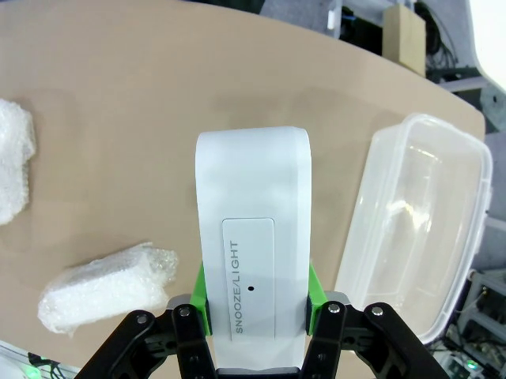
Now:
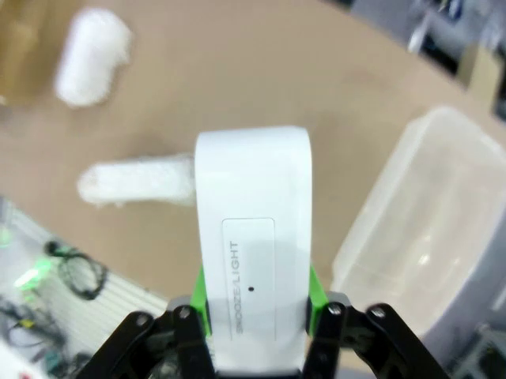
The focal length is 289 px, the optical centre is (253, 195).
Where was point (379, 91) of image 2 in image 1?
[334, 107]
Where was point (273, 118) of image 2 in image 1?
hidden
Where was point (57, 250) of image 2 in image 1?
[42, 358]
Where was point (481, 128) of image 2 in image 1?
[445, 111]
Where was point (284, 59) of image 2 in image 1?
[216, 101]
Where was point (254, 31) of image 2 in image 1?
[172, 74]
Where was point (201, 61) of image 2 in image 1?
[118, 129]
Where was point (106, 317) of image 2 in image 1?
out of view
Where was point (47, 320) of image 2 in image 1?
out of view
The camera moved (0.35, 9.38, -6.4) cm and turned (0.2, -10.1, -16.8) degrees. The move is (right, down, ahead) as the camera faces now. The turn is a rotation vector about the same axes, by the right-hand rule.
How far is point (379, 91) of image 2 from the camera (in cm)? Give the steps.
In image 1: (334, 107)
Lens distortion: too large to triangulate
Depth ≈ 41.2 cm
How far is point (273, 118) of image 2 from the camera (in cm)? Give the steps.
In image 1: hidden, so can't triangulate
Depth ≈ 43.0 cm
